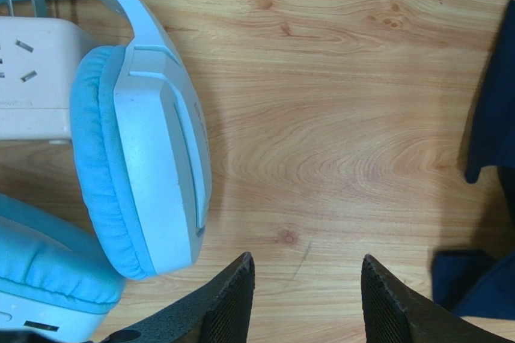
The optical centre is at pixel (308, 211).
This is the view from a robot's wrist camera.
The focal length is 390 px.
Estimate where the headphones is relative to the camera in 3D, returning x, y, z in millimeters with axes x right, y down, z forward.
(-131, 28, 174)
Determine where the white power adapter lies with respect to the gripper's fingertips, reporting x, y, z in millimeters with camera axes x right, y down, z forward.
(-139, -93, 35)
